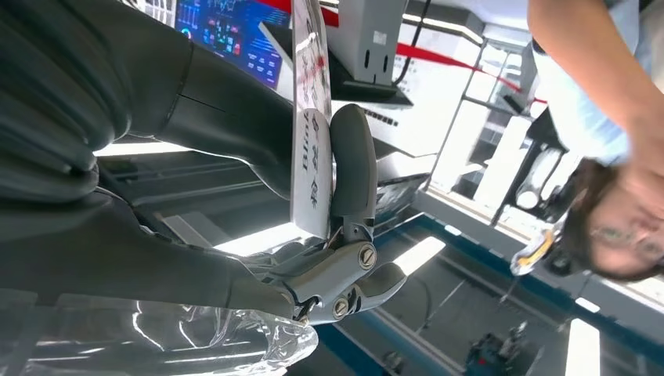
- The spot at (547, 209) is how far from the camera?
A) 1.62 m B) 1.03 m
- A
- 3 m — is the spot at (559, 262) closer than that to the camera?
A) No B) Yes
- B
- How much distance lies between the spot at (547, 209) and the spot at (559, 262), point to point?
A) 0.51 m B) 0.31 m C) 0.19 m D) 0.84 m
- B
